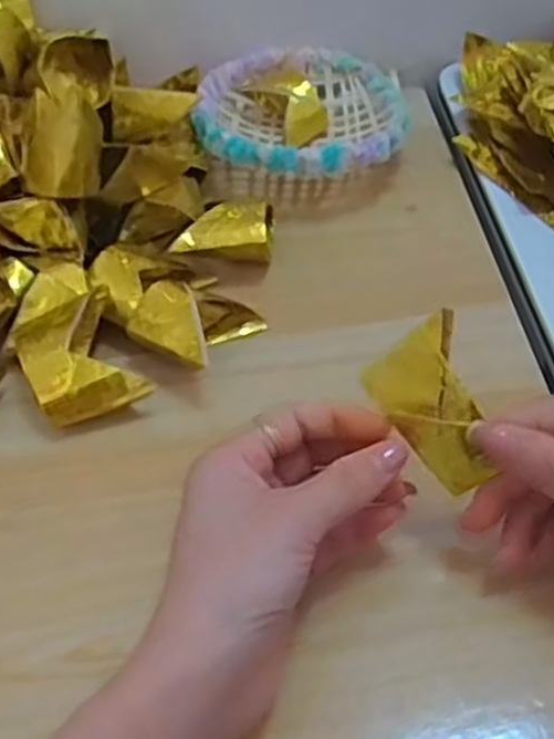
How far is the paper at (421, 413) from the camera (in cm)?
31.3
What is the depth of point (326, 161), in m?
0.48
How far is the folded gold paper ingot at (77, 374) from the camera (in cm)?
39.0
